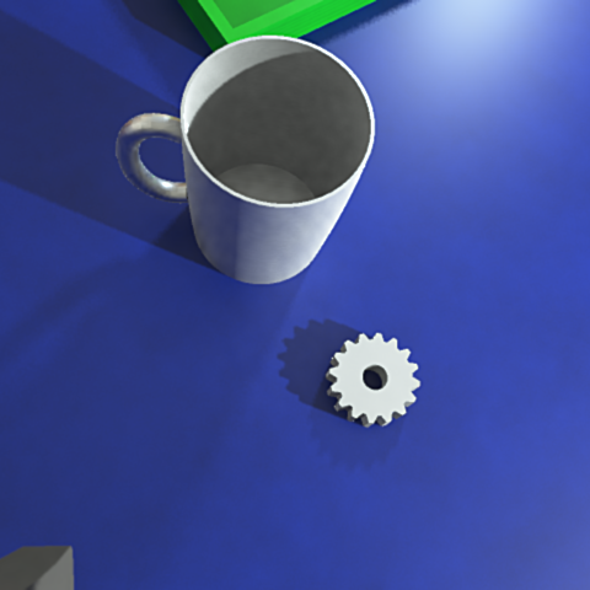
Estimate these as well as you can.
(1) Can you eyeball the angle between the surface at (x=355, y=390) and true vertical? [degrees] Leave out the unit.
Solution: 90
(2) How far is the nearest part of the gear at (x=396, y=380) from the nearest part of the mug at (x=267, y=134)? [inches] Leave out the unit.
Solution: 1.7
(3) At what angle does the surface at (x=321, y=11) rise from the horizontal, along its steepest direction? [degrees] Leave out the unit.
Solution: 90
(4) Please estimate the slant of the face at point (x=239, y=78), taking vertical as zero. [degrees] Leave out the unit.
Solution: 1
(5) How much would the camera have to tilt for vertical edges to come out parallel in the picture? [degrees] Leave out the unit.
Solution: 70
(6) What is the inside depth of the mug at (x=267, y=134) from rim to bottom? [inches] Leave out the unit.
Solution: 4.0
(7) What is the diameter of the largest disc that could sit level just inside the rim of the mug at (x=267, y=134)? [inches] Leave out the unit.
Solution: 3.0
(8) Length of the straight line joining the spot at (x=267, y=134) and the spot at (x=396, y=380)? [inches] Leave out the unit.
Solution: 5.5
